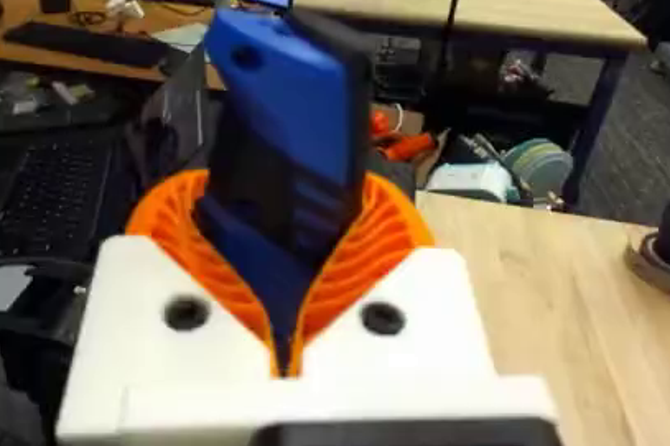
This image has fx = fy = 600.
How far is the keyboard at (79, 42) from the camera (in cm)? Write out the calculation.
Real size ≈ 50.0 cm
Opposite edges: (7, 32), (167, 56)
Size in the image = sqrt((167 - 7)^2 + (56 - 32)^2) = 162 px
Distance = focal length * real size / size in the image = 600 * 50.0 / 162 = 185.2 cm
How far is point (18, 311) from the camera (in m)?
0.397
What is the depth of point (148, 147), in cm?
89.1
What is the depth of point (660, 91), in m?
4.065
